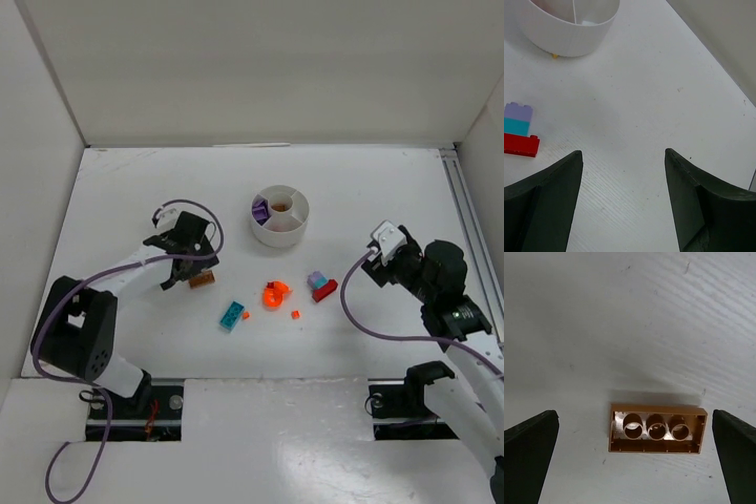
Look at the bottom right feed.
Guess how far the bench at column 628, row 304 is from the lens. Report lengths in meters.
0.157 m
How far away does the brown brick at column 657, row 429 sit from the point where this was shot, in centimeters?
17.9 cm
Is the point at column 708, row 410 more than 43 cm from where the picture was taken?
no
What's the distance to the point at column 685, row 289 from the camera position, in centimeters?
15.6 cm
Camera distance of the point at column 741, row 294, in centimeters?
15.9 cm
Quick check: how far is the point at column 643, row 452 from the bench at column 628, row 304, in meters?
0.099 m
